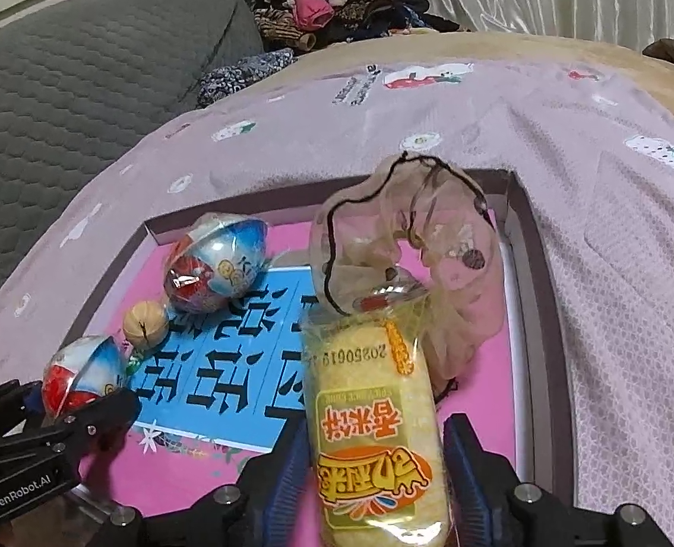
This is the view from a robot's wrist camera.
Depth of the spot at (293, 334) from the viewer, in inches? 7.4 inches
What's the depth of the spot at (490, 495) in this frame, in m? 0.066 metres
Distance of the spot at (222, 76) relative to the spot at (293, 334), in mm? 1091 millimetres
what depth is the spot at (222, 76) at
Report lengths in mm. 988 millimetres
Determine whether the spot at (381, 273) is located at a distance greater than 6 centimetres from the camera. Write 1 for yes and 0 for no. 1
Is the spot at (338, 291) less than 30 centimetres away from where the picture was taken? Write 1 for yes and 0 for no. 1
